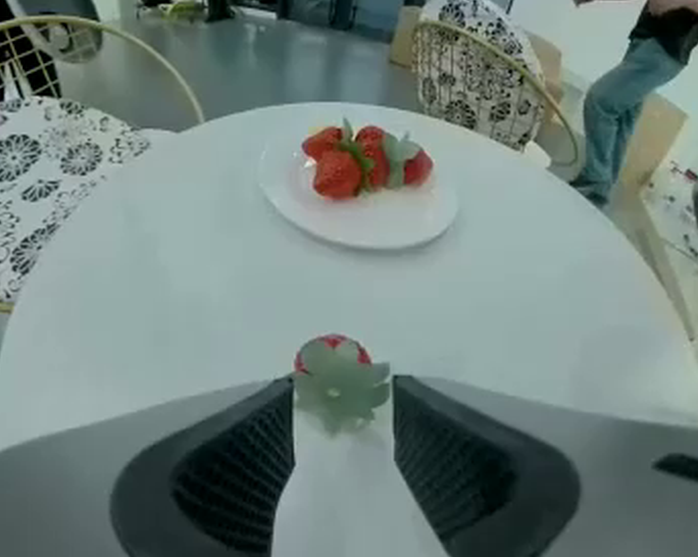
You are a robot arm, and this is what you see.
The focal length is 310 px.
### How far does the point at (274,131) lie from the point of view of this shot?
10 inches

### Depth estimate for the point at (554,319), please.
7 inches

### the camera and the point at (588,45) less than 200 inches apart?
yes

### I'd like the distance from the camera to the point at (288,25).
112 inches

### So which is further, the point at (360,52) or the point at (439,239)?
the point at (360,52)

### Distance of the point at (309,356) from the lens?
5 inches

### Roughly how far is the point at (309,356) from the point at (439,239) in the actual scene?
5 inches

